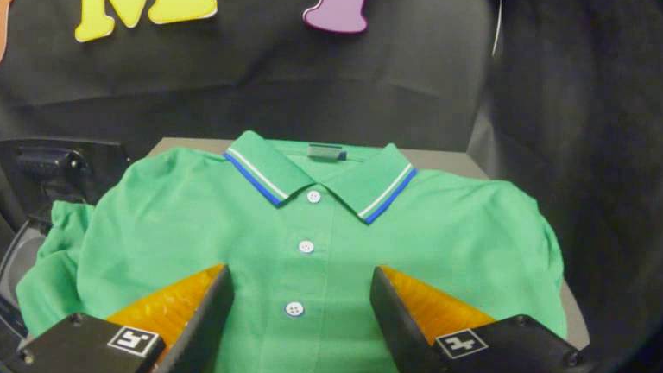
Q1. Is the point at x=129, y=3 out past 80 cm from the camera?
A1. no

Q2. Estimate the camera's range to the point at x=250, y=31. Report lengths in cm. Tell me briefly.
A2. Looking through the camera, the point at x=250, y=31 is about 47.5 cm away.

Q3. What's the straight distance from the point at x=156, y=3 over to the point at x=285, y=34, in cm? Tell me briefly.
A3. As the crow flies, the point at x=156, y=3 to the point at x=285, y=34 is 31.2 cm.

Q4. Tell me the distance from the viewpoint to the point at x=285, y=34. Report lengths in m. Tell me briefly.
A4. Along the camera's viewing axis, the point at x=285, y=34 is 0.495 m out.

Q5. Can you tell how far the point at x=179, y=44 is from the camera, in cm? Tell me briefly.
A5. In this image, the depth of the point at x=179, y=44 is roughly 45.7 cm.

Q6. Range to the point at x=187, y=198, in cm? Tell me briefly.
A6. From the lens, the point at x=187, y=198 is about 19.1 cm away.

